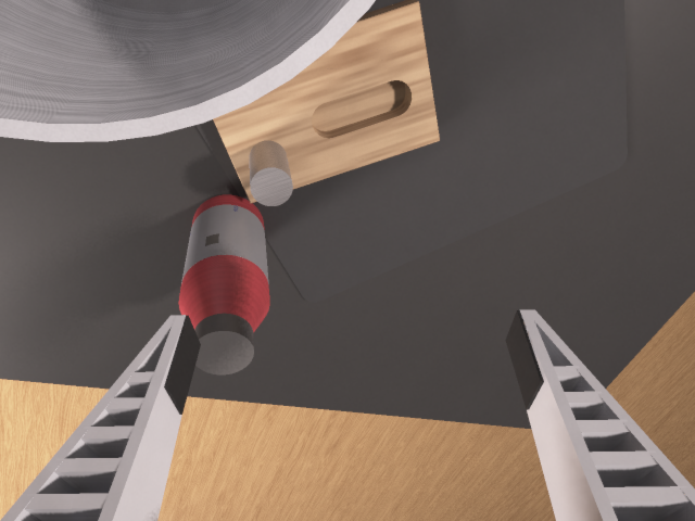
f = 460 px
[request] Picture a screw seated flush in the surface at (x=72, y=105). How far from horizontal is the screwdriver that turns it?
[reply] 0 degrees
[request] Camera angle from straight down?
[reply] 36 degrees
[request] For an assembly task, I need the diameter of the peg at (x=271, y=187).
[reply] 2.4 cm
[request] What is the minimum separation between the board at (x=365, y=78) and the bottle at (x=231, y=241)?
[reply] 0.6 cm
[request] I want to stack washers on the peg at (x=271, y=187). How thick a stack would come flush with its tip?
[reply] 4.3 cm
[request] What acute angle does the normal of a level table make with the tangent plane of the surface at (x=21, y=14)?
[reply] 4 degrees
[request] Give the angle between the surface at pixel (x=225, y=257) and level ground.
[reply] 90 degrees
